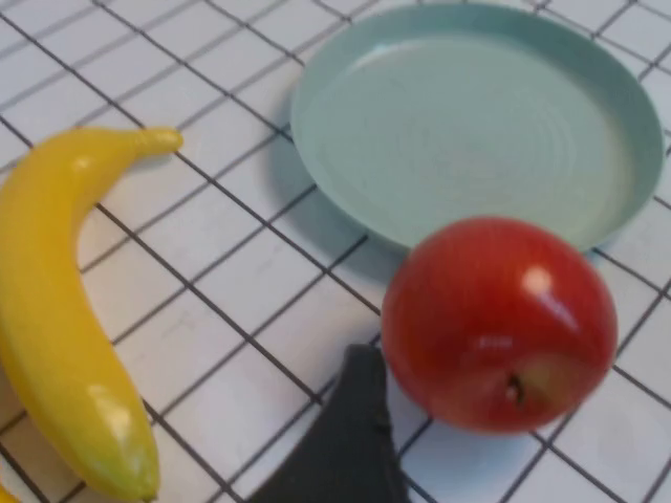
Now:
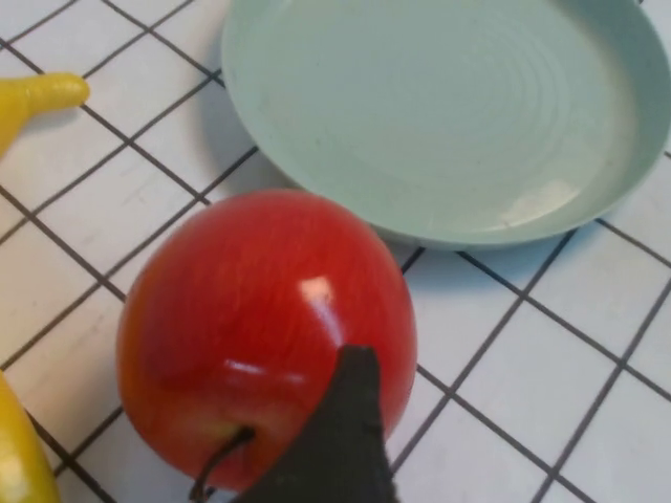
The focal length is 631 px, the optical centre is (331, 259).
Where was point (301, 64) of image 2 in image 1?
[351, 123]
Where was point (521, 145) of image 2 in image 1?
[532, 189]
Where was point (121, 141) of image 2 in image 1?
[205, 180]
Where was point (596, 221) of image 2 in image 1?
[594, 252]
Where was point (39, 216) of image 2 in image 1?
[139, 235]
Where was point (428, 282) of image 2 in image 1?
hidden
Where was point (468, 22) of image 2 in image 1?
[489, 92]
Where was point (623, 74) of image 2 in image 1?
[619, 135]
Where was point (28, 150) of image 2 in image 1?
[133, 185]
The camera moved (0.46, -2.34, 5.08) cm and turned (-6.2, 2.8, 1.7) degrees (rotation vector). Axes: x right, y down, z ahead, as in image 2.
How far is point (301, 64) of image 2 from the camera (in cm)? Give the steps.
In image 1: (351, 123)
Lens distortion: small
With the camera's turn undone = (351, 123) rotated by (6.2, -2.8, -1.7) degrees = (315, 49)
Parallax in y = 49 - 64 = -15 px
Pixels from centre = 49 - 259 = -210 px
Depth = (focal length * move down - pixels from centre * move ahead) / parallax = (631 * (-2.34) - (-210) * 5.08) / (-15) = (-1476.54 - (-1066.8)) / (-15) = -409.74 / (-15) = 27.3 cm
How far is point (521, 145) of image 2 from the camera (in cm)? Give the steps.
In image 1: (532, 189)
Lens distortion: small
With the camera's turn undone = (532, 189) rotated by (6.2, -2.8, -1.7) degrees = (499, 115)
Parallax in y = 115 - 145 = -30 px
Pixels from centre = 115 - 259 = -144 px
Depth = (focal length * move down - pixels from centre * move ahead) / parallax = (631 * (-2.34) - (-144) * 5.08) / (-30) = (-1476.54 - (-731.52)) / (-30) = -745.02 / (-30) = 24.8 cm
